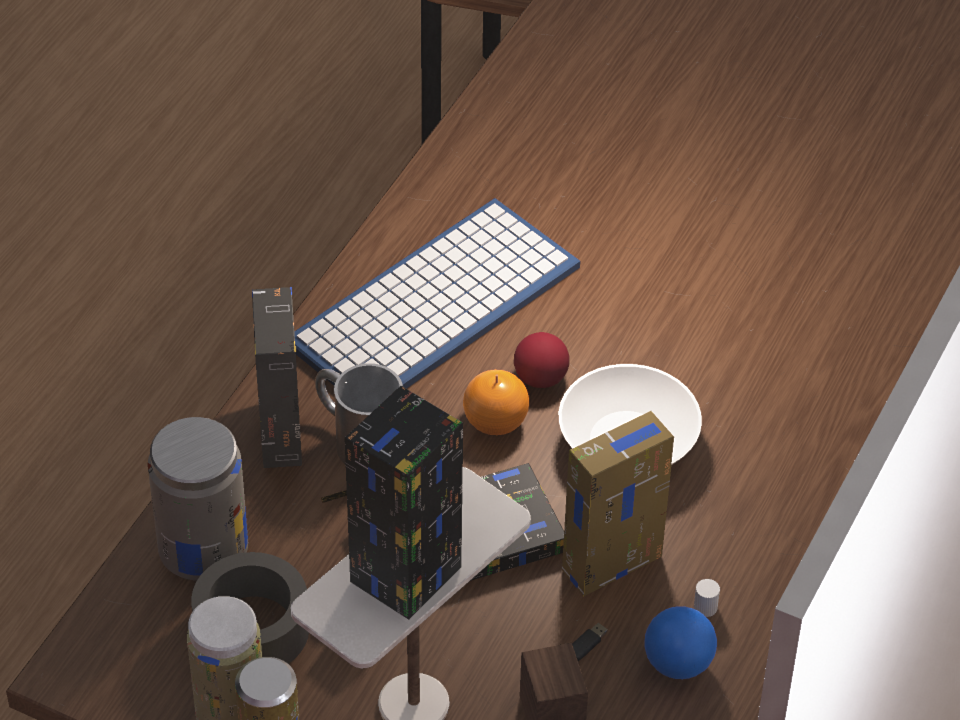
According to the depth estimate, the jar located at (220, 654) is 7.6 feet from the camera.
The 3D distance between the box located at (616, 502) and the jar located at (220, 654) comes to 1.3 feet.
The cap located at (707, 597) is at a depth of 8.2 feet.
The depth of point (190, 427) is 8.1 feet.
